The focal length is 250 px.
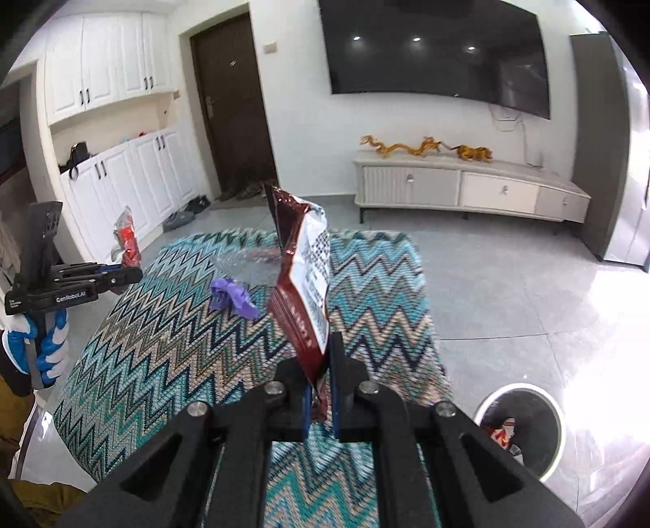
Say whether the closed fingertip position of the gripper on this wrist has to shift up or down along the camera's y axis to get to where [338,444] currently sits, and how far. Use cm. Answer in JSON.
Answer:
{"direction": "down", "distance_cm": 12.6}

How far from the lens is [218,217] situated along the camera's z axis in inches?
79.49

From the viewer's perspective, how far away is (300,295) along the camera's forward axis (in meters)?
0.09

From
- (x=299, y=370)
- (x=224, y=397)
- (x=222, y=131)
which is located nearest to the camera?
(x=299, y=370)

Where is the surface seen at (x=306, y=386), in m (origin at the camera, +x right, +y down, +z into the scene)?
(-0.006, 0.041, 0.084)

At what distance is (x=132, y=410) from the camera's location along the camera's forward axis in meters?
0.23

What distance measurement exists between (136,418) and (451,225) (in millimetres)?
1666

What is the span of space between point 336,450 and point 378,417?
176 millimetres

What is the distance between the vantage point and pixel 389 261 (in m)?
0.41

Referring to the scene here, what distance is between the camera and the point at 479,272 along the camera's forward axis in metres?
1.03

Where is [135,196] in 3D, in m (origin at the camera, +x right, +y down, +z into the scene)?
(-1.541, -0.639, 1.568)

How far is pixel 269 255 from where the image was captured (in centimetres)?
42.2

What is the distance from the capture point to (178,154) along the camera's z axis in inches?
77.59

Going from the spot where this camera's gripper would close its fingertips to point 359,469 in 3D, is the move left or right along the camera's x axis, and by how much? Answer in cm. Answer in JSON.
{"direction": "right", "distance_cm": 3.3}

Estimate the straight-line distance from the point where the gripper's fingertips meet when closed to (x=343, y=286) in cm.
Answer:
25.0

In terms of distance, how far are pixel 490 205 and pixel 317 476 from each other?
5.342 feet

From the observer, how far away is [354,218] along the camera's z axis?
1.60m

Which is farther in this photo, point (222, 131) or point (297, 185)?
point (222, 131)

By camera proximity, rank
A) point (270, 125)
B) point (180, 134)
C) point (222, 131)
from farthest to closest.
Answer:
point (222, 131) → point (180, 134) → point (270, 125)

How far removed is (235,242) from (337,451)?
0.46m

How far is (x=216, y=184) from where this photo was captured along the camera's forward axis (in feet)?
8.09

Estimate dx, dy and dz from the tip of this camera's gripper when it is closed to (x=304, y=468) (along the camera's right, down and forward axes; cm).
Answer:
(-1.7, 14.5, 5.1)

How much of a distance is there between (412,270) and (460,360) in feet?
1.78

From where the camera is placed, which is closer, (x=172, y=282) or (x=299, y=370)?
(x=299, y=370)

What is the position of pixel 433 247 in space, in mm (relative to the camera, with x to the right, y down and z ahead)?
(601, -138, 1243)

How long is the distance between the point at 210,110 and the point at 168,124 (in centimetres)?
47.7
